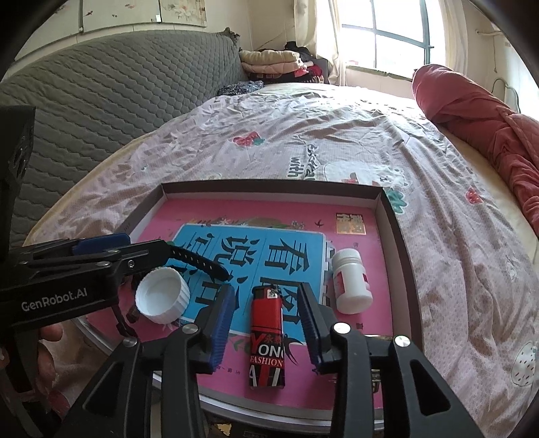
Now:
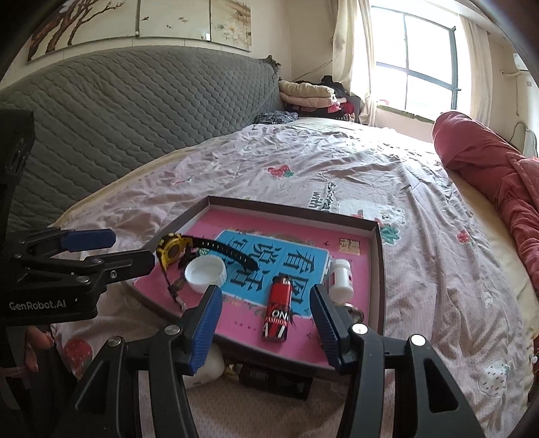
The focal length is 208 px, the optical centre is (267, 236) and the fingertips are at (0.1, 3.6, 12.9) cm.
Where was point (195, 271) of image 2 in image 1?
[149, 291]
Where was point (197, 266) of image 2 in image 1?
[151, 285]
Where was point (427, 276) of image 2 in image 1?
[448, 251]
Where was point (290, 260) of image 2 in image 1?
[274, 256]
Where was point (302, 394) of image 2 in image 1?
out of view
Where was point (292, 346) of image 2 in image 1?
[294, 390]
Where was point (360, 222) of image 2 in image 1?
[359, 189]
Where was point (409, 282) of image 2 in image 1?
[433, 264]
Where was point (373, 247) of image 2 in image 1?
[380, 221]
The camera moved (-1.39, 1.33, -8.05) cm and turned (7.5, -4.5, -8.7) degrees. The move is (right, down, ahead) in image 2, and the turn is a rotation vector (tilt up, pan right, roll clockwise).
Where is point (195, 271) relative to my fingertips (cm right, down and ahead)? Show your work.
In image 1: (149, 291)
Lens distortion: too large to triangulate
Estimated depth ≈ 23.7 cm
Right of the camera ≈ -8.7 cm
Down from the camera ≈ 4.2 cm
From the fingertips = (right, down, depth) − fingertips = (-8.7, 4.2, 23.7) − (0.1, 3.6, 12.9) = (-8.8, 0.6, 10.8) cm
Would the fingertips close on that exact spot? no
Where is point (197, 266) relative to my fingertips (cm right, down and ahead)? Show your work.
In image 1: (151, 285)
Lens distortion: too large to triangulate
Estimated depth ≈ 24.2 cm
Right of the camera ≈ -8.6 cm
Down from the camera ≈ 3.7 cm
From the fingertips = (right, down, depth) − fingertips = (-8.6, 3.7, 24.2) − (0.1, 3.6, 12.9) = (-8.7, 0.1, 11.3) cm
Would the fingertips close on that exact spot? no
